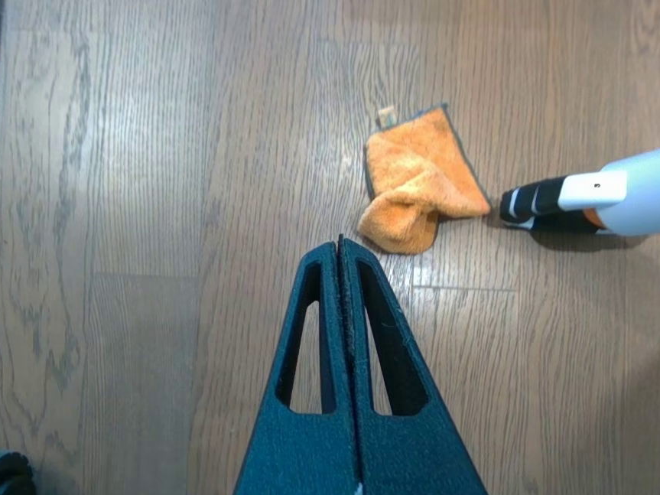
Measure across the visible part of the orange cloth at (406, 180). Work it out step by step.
True span: about 13.9 cm
Edge pixels: (383, 130), (434, 239)
Span in the image = sqrt((434 - 383)^2 + (239 - 130)^2) = 120 px
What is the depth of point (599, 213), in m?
0.47
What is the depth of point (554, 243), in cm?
57.5
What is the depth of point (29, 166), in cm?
58.8
